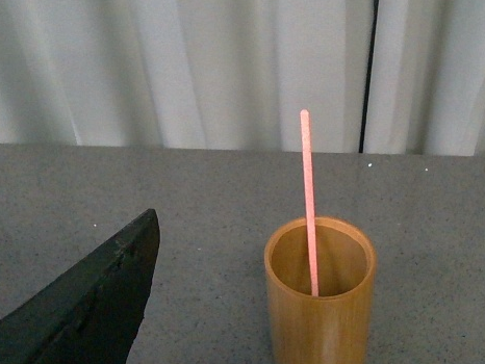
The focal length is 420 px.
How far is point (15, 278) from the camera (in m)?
0.450
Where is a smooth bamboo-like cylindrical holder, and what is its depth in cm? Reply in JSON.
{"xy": [318, 332], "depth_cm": 27.9}
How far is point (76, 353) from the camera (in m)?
0.068
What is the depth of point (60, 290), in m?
0.071
